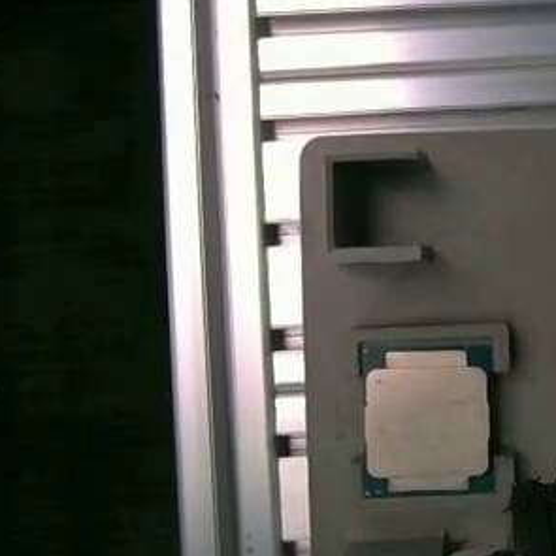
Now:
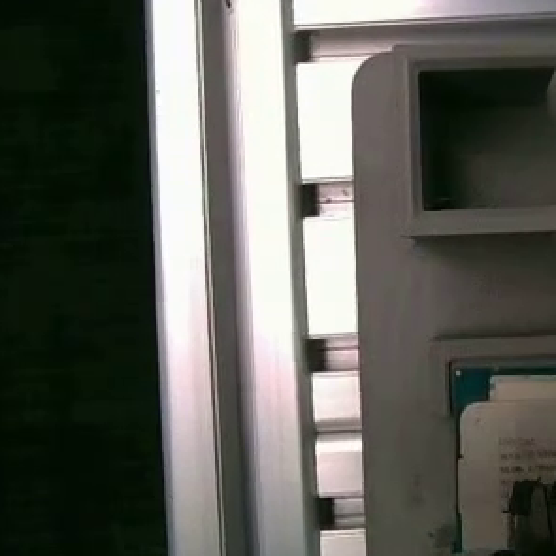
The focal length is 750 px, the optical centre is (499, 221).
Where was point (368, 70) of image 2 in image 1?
[309, 148]
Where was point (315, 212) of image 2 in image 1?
[277, 242]
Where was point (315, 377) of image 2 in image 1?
[275, 355]
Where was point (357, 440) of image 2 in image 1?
[302, 397]
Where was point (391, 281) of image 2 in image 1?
[325, 290]
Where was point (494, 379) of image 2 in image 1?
[389, 354]
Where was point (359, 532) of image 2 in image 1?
[304, 459]
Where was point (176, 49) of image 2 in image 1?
[180, 133]
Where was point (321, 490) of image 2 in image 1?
[279, 431]
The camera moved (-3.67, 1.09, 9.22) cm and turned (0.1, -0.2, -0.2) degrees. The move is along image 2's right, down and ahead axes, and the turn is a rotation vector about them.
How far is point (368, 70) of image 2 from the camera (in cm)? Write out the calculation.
Match in image 1: (309, 148)
Lens distortion: small
Corrected for the turn = (309, 148) rotated by (-0.1, 0.2, 0.2) degrees = (312, 149)
Disparity in y = 149 - 70 = 79 px
Pixels from centre = 149 - 221 = -72 px
Depth = (focal length * move down - pixels from centre * move ahead) / disparity = (750 * 1.09 - (-72) * 9.22) / 79 = (817.5 - (-663.84)) / 79 = 1481.34 / 79 = 18.8 cm
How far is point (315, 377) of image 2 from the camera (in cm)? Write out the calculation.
Match in image 1: (275, 355)
Lens distortion: small
Corrected for the turn = (275, 355) rotated by (-0.1, 0.2, 0.2) degrees = (277, 355)
Disparity in x = 277 - 315 = -38 px
Pixels from centre = 277 - 499 = -222 px
Depth = (focal length * move right - pixels from centre * move ahead) / disparity = (750 * (-3.67) - (-222) * 9.22) / (-38) = (-2752.5 - (-2046.84)) / (-38) = -705.66 / (-38) = 18.6 cm
